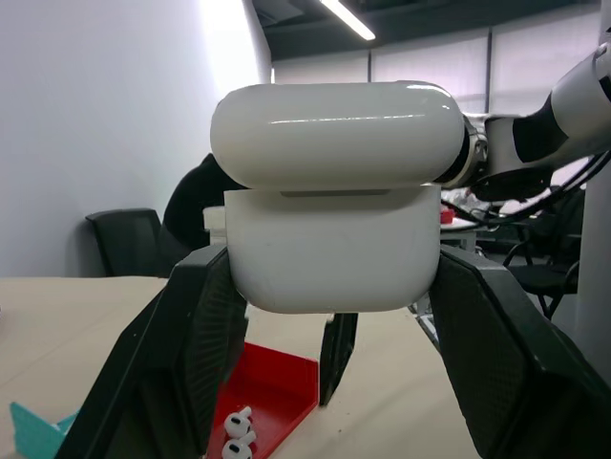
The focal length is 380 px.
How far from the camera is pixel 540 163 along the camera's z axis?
0.316 metres

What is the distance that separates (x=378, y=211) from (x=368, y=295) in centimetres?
1.9

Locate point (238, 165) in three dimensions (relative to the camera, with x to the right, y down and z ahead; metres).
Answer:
(-0.013, -0.013, 0.074)

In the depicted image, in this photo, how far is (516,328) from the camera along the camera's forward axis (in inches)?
2.41

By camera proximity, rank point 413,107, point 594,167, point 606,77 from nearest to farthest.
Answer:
point 413,107, point 606,77, point 594,167

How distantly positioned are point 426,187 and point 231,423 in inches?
9.72

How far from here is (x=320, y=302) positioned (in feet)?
0.285

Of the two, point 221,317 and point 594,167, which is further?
point 594,167

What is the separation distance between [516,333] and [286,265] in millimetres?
47

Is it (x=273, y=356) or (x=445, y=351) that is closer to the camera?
(x=445, y=351)

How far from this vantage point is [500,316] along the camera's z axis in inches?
2.56

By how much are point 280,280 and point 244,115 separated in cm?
3.7

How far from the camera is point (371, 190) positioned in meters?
0.083

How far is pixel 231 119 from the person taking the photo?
0.239ft

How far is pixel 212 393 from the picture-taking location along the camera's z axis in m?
0.073

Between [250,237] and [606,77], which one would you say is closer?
[250,237]

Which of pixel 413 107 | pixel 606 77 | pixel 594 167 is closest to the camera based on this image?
pixel 413 107

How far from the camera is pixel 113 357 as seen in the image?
0.063 m

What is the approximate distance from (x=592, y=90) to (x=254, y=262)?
0.304 m

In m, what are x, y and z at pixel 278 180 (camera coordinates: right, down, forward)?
(-0.005, -0.010, 0.076)

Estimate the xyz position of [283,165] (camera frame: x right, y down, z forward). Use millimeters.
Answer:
(-4, -12, 73)

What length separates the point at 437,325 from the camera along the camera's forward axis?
0.298 feet
